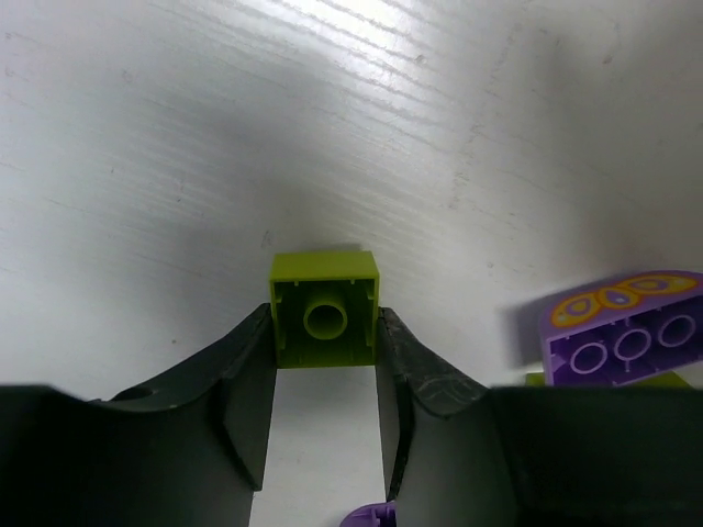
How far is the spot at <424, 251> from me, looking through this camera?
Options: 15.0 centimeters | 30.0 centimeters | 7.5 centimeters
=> 15.0 centimeters
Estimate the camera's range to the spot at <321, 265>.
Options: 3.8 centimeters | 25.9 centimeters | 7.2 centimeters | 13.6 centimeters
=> 13.6 centimeters
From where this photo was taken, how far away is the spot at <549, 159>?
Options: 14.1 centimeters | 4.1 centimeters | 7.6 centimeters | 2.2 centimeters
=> 14.1 centimeters
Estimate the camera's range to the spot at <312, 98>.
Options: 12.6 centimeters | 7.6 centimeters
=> 12.6 centimeters
